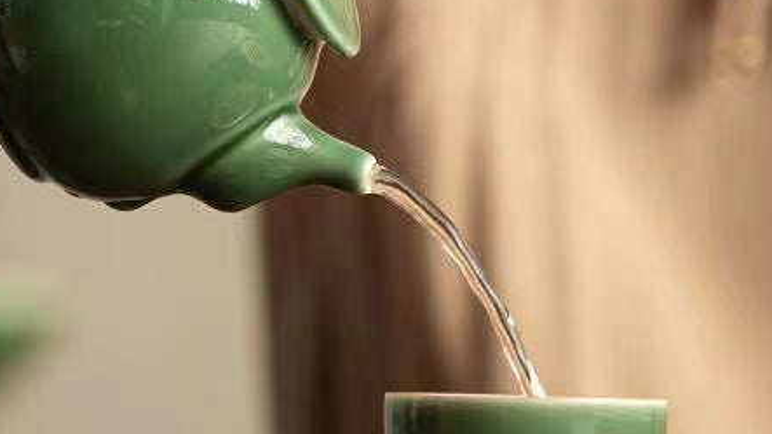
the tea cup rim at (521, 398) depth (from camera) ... 0.894 m
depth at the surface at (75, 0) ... 0.877 m
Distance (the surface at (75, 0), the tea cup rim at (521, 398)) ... 0.144 m
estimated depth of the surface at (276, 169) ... 0.908 m
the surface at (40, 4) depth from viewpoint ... 0.879 m
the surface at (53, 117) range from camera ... 0.890 m
